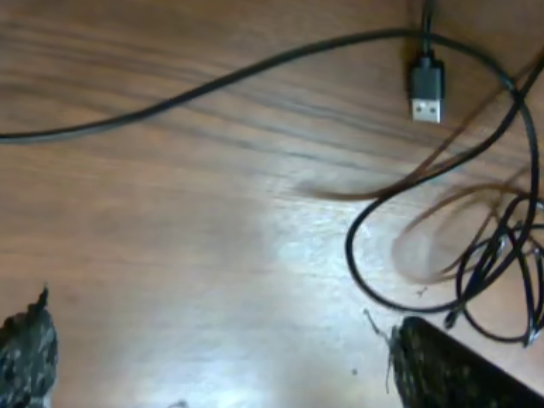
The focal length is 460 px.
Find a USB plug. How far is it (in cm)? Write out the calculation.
Position in the image: (424, 86)
Edges: (426, 41), (426, 122)
Span in pixels = 122 − 41 = 81 px
Actual span ≈ 3.8 cm
Distance = focal length × actual span / span in pixels = 460 × 3.8 / 81 = 21.6 cm
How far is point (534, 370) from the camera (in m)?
0.372
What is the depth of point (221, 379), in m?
0.278
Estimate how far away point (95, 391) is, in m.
0.257
